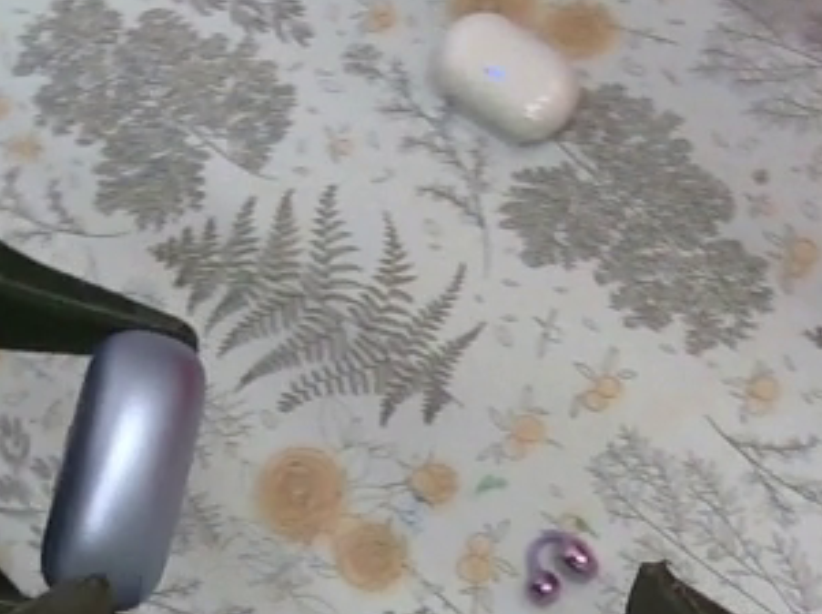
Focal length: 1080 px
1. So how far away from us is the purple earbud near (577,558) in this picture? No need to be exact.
0.41 meters
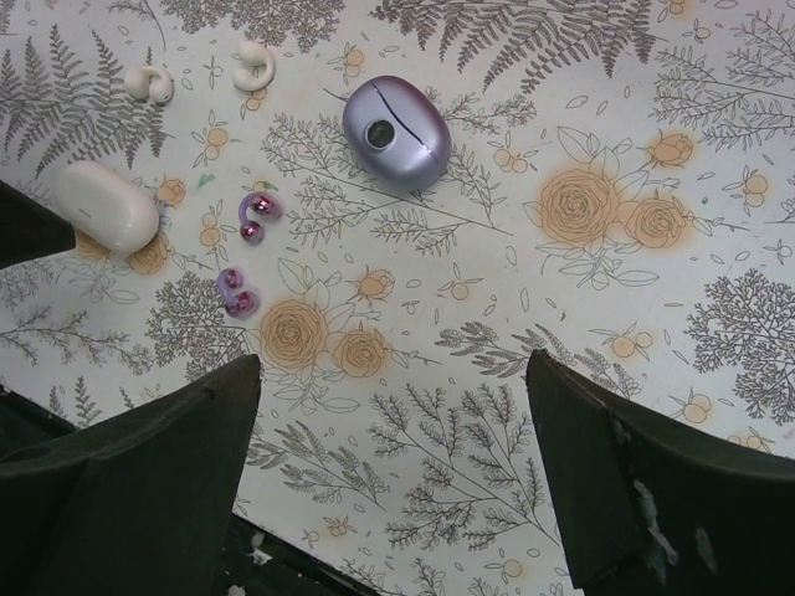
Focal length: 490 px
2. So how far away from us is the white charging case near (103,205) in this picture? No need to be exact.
0.28 meters
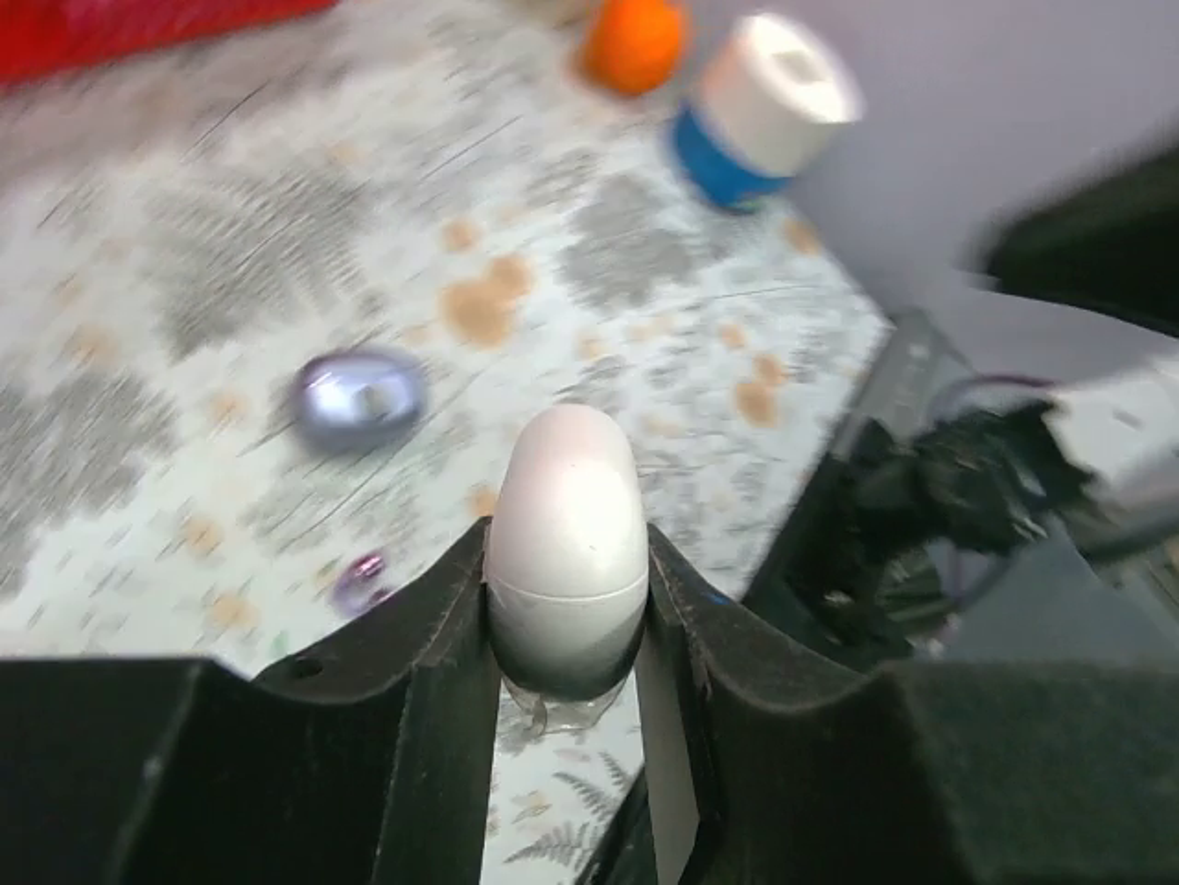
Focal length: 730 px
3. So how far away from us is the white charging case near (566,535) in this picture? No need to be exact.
0.10 meters
